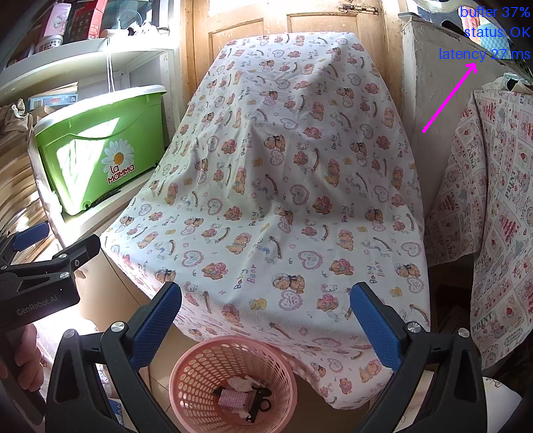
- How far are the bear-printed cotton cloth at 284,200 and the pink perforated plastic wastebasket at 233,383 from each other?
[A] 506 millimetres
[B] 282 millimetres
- A
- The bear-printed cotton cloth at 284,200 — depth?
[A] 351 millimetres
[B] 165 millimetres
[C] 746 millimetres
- A
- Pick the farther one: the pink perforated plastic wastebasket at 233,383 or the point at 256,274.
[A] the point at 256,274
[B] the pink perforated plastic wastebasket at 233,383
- B
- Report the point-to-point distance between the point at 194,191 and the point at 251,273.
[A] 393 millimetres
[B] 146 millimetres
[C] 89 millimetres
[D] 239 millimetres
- D
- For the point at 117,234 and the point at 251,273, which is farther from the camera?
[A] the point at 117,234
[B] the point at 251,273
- A
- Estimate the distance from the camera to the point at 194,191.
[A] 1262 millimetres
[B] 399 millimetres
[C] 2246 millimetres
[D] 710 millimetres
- B
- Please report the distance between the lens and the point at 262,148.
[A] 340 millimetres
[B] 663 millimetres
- A
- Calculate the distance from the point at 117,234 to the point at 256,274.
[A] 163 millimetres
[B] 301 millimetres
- B
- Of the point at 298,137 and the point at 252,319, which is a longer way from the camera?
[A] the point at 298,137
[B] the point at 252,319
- A
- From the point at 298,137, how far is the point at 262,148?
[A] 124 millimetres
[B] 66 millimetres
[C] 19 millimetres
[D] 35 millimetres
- B
